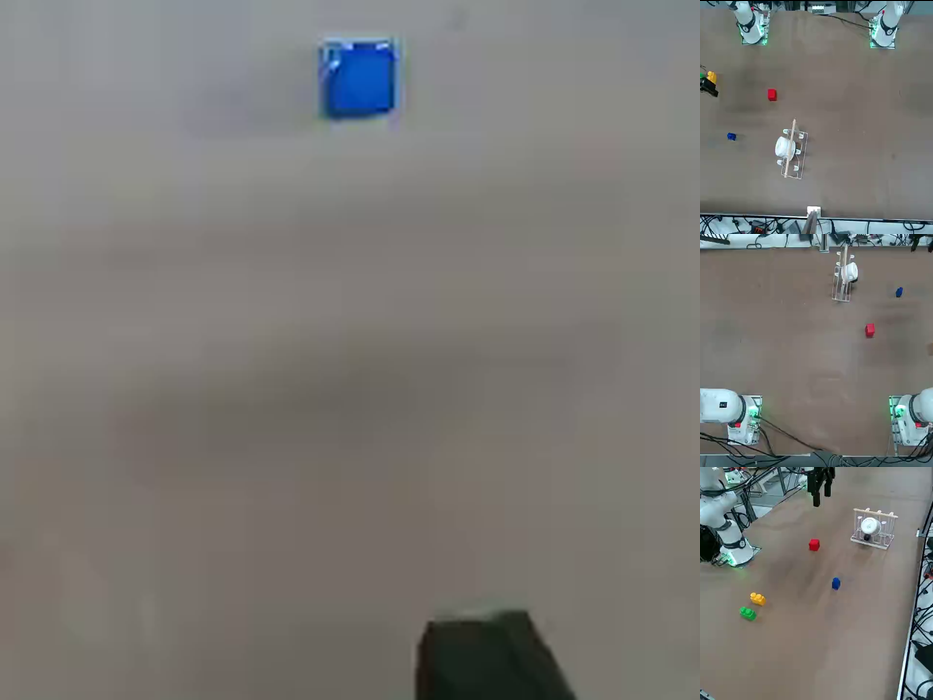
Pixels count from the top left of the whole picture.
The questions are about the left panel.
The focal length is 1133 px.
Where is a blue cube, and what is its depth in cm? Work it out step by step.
Pixel: (357, 77)
Endpoints: (360, 39), (360, 120)
Span in the image = 120 − 39 = 81 px
Physical span ≈ 3.6 cm
Distance = focal length × physical span / span in the image = 1133 × 3.6 / 81 = 50.4 cm
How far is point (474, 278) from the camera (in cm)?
55.2
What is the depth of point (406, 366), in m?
0.559
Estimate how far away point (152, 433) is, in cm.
56.0
